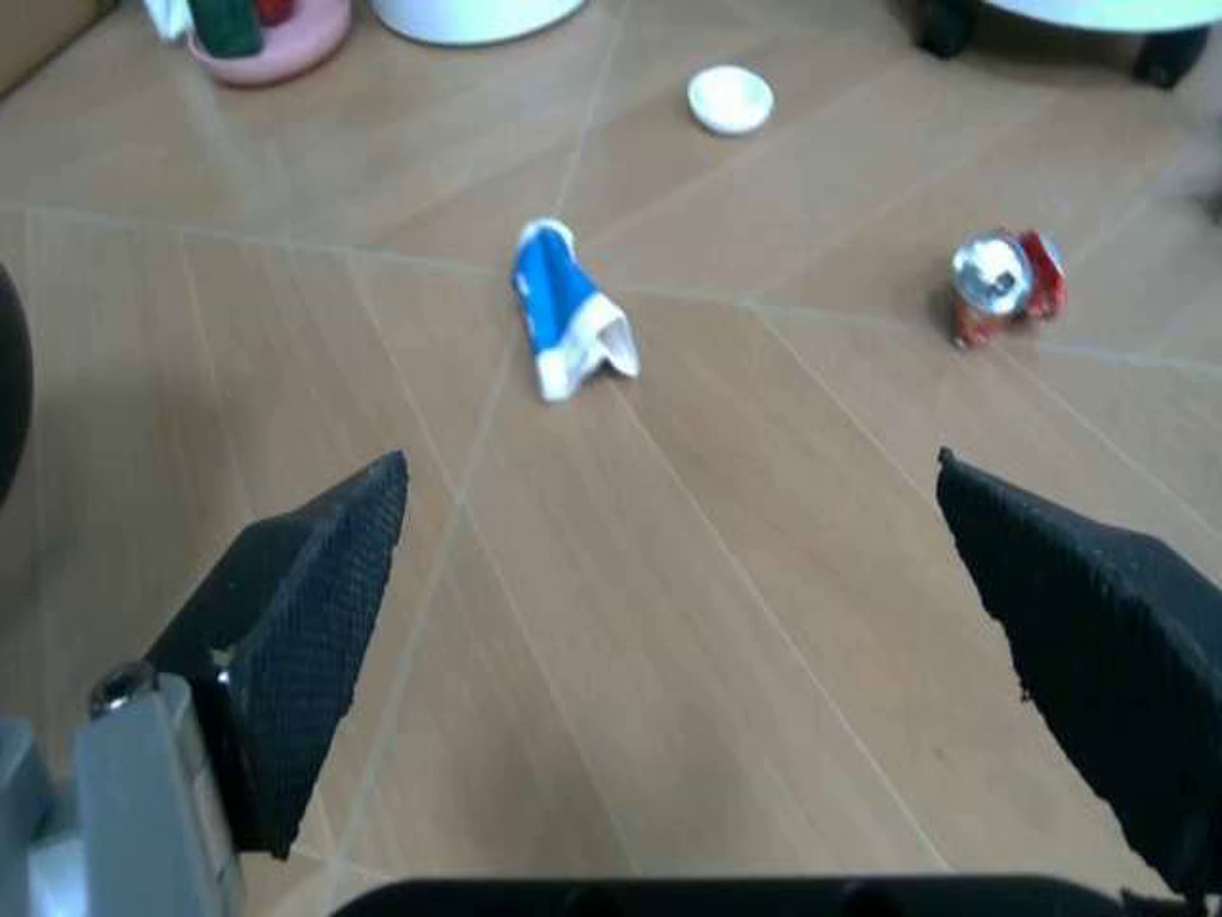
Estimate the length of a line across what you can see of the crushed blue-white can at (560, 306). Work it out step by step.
True span ≈ 6.6 cm
Opposite edges: (522, 318), (604, 294)
Span in pixels = √((604 - 522)² + (318 - 294)²) = 85 px
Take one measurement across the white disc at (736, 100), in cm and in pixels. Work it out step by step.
True span ≈ 9.4 cm
Opposite edges: (688, 100), (774, 100)
Span in pixels = 774 - 688 = 86 px
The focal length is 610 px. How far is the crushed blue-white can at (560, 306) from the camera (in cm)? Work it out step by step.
Depth = focal length × true span / span in pixels = 610 × 6.6 / 85 = 47.4 cm
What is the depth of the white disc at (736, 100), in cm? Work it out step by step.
Depth = focal length × true span / span in pixels = 610 × 9.4 / 86 = 66.7 cm
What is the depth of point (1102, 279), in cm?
54.1
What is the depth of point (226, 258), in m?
0.617
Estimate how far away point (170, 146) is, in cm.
72.3
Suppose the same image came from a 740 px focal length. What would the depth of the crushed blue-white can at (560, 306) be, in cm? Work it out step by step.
Depth = focal length × true span / span in pixels = 740 × 6.6 / 85 = 57.5 cm
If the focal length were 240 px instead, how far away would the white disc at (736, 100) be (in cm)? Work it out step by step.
Depth = focal length × true span / span in pixels = 240 × 9.4 / 86 = 26.2 cm
